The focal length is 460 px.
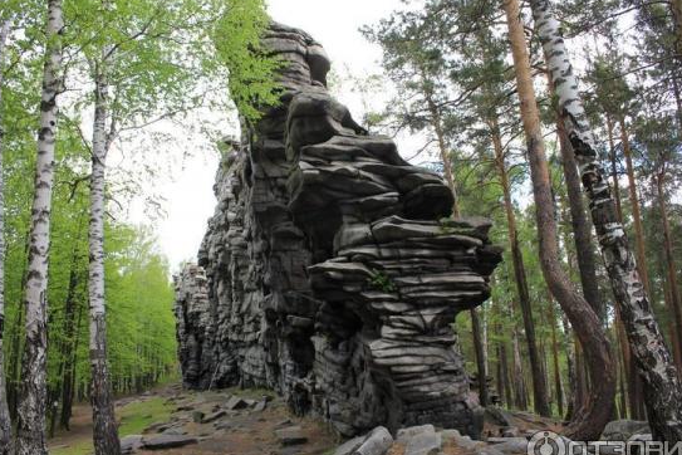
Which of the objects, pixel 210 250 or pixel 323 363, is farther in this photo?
pixel 210 250

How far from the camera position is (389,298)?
418 inches

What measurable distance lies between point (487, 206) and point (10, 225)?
1962 cm

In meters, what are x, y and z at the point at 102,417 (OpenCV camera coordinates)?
(-4.76, 3.79, 9.08)

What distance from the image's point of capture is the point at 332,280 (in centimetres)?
1077

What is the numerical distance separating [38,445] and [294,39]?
1568 cm

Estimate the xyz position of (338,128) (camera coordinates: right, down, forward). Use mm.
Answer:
(-72, -2809, 13094)

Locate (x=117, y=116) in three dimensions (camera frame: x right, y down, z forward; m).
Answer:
(-5.10, -2.53, 10.45)

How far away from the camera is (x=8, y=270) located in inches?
750

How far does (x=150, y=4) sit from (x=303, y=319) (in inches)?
451

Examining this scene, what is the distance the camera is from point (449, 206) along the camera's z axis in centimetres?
1224

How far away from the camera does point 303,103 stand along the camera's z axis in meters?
12.9

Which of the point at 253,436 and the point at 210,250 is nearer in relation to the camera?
the point at 253,436

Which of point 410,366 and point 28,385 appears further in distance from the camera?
point 410,366

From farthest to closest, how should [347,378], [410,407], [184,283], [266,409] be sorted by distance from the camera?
[184,283], [266,409], [347,378], [410,407]

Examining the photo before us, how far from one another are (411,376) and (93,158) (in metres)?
8.33

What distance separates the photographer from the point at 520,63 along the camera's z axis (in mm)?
10639

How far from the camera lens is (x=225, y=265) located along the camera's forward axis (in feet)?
103

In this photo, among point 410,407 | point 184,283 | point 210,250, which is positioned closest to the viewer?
point 410,407

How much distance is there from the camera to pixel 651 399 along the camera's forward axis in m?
6.12

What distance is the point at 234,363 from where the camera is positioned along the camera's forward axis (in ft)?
101

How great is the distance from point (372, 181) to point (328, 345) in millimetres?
5357

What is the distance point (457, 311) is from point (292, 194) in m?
5.69
